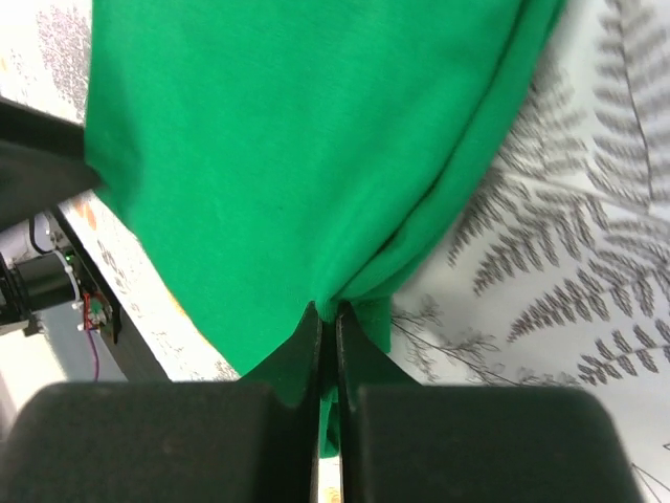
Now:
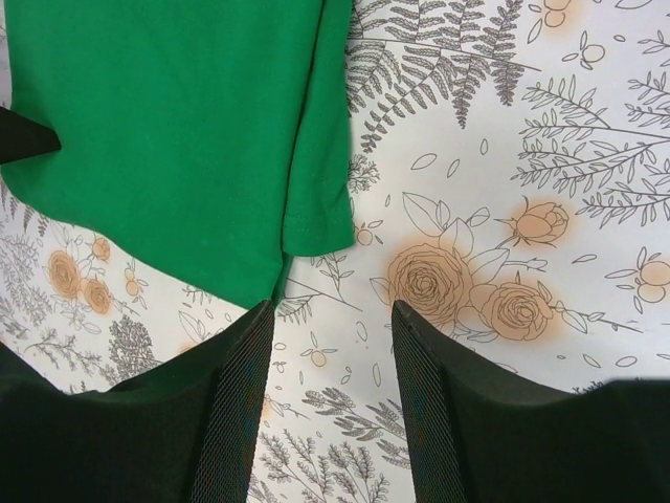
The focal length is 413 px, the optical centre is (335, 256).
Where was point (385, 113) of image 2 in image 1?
[645, 348]
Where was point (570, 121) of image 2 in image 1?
out of view
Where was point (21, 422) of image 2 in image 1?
on the gripper
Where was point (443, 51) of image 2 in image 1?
out of view
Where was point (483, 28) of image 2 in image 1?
out of view
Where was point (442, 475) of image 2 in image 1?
on the gripper
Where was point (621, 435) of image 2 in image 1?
on the gripper
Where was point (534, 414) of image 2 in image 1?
on the gripper
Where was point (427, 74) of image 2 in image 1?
out of view
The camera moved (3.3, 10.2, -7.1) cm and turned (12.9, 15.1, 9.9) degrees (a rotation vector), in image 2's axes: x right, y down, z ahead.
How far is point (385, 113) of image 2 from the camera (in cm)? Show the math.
Match in image 1: (645, 348)
Lens distortion: small
With the camera's turn undone = (645, 348) rotated by (-12.9, -15.1, -9.9) degrees = (530, 387)
Parallax in y = 387 - 113 = 274 px
Pixels from centre = 387 - 256 = 131 px
Depth = (focal length * move down - pixels from centre * move ahead) / parallax = (413 * 10.2 - 131 * (-7.1)) / 274 = (4212.6 - (-930.1)) / 274 = 5142.7 / 274 = 18.8 cm
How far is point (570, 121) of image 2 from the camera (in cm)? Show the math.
Match in image 1: out of view, so can't triangulate
Estimated depth ≈ 15.7 cm
